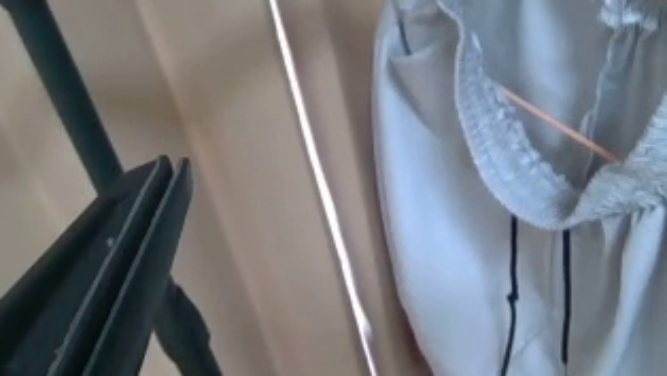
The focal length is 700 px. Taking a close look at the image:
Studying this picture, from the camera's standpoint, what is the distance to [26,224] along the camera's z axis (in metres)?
0.658

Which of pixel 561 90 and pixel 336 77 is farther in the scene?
pixel 336 77

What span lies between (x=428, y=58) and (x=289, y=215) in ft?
0.956

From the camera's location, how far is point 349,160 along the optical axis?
71.4cm

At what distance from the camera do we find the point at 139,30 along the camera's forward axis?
0.590 metres

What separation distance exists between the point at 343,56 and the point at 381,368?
0.460m

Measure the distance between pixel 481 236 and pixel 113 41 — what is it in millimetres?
351

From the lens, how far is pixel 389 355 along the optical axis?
90.5 centimetres

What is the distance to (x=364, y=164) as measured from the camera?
72.2 centimetres

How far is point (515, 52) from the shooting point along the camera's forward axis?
46.0 cm

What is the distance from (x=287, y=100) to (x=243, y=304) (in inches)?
10.30

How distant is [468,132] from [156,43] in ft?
0.965

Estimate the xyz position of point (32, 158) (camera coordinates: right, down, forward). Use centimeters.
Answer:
(-26.3, -2.6, 62.8)

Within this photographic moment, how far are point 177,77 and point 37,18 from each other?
0.272m

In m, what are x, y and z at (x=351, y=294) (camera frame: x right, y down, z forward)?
(0.023, 0.128, 0.826)

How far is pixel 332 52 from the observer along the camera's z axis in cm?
64.3

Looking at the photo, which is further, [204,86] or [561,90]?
[204,86]

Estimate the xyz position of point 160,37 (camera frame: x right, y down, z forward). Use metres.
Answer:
(-0.144, -0.127, 0.597)

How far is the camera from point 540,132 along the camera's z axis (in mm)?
471

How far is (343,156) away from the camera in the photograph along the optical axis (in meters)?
0.709
